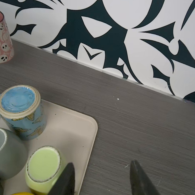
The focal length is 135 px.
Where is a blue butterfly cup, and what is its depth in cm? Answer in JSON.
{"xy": [22, 113], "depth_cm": 27.6}
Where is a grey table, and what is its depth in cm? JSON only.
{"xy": [128, 113], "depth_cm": 46.7}
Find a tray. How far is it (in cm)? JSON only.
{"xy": [83, 126], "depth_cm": 40.4}
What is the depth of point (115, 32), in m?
0.500
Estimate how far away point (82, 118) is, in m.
0.419
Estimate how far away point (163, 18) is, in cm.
43.0
